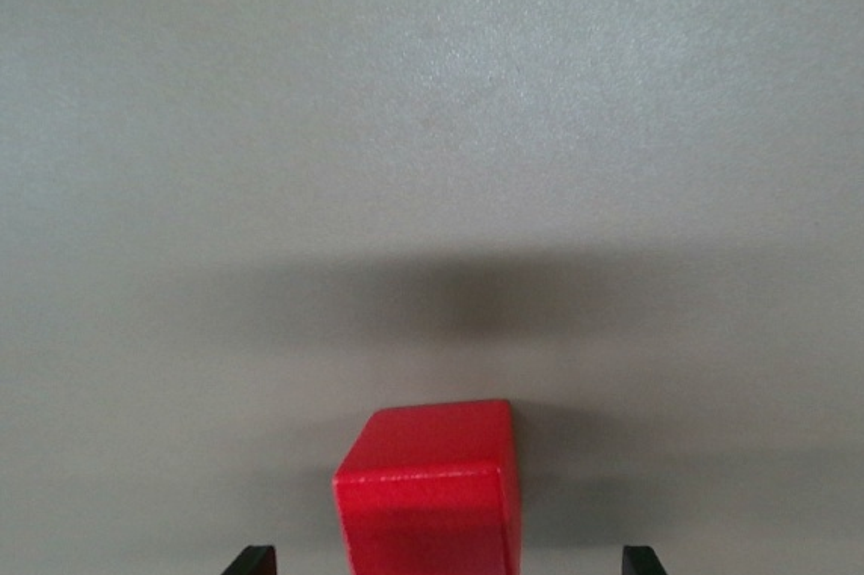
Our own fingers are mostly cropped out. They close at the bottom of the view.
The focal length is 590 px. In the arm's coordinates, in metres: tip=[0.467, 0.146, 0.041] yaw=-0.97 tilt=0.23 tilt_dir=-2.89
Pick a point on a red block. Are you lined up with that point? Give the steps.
Red block: pixel (429, 509)
Spot straight below the gripper: (452, 556)
Offset right in the image ~ -0.006 m
Offset up in the image ~ 0.015 m
Image right, in the arm's axes = (cos(yaw), sin(yaw)) = (cos(-0.97), sin(-0.97)) = (0.565, -0.825)
Image up, in the arm's axes = (-sin(yaw), cos(yaw)) = (0.825, 0.565)
Move = offset right * image right + offset up * image up = -0.006 * (0.565, -0.825) + 0.015 * (0.825, 0.565) = (0.009, 0.013) m
New position = tip + move = (0.467, 0.146) + (0.009, 0.013) = (0.476, 0.159) m
Length of the move = sqrt(0.009**2 + 0.013**2) = 0.016 m
Lined up (within 0.02 m)? 0.016 < 0.02, so yes
